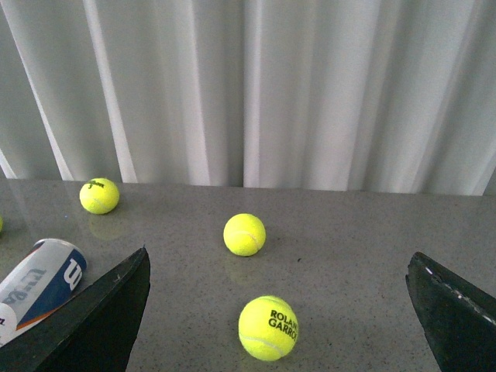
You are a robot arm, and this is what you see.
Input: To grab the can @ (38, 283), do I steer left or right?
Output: left
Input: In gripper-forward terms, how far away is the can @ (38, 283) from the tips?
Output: 180 mm
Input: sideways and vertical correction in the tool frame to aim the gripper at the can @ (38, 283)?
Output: 257 mm to the left and 207 mm down
